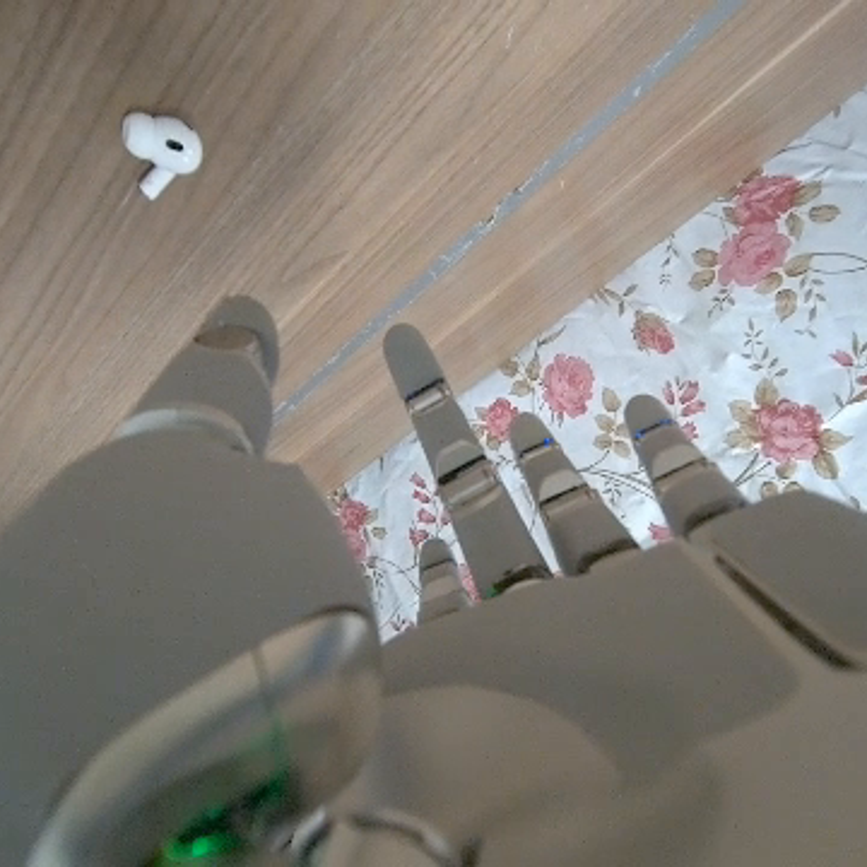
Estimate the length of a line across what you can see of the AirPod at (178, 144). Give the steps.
Actual span ≈ 2.1 cm
Edges: (138, 158), (200, 137)
Span in the image = √((200 - 138)² + (158 - 137)²) = 65 px
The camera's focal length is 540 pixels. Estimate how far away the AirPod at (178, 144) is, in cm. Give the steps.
Depth = focal length · actual span / span in the image = 540 · 2.1 / 65 = 17.4 cm
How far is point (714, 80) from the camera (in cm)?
33.3
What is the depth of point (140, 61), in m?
0.161
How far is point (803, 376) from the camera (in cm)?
49.5
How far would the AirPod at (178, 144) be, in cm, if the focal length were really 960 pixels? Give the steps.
Depth = focal length · actual span / span in the image = 960 · 2.1 / 65 = 31.0 cm
